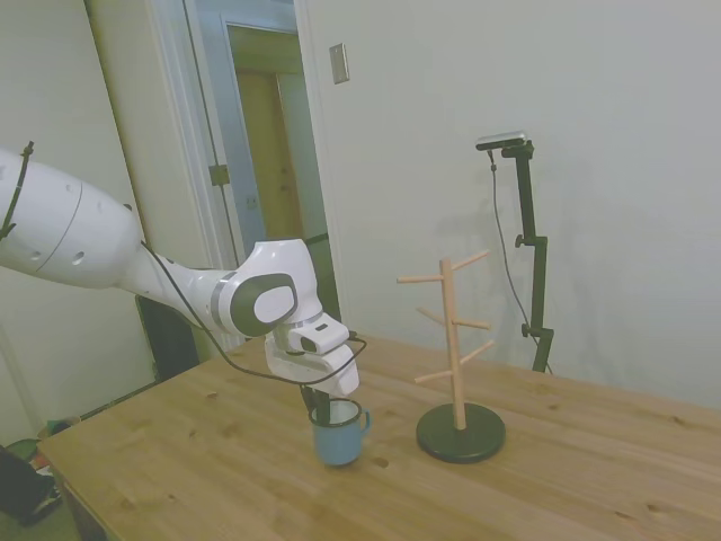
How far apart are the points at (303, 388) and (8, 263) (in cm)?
46.7
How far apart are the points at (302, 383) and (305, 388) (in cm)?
1.0
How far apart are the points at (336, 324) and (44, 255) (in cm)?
40.0
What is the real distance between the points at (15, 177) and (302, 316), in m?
0.395
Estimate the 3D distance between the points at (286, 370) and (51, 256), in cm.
42.1
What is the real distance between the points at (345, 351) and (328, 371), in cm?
4.1
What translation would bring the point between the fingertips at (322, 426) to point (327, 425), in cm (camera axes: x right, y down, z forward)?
0.8, -0.4, -0.5
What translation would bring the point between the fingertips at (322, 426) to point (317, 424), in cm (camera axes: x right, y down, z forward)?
-0.9, -0.7, -0.9
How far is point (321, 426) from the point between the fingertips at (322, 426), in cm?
1.7
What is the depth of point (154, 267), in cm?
61.2
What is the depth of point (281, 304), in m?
0.631
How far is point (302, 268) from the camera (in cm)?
67.8
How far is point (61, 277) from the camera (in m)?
0.449
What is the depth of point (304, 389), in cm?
76.4
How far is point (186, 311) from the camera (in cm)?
66.2
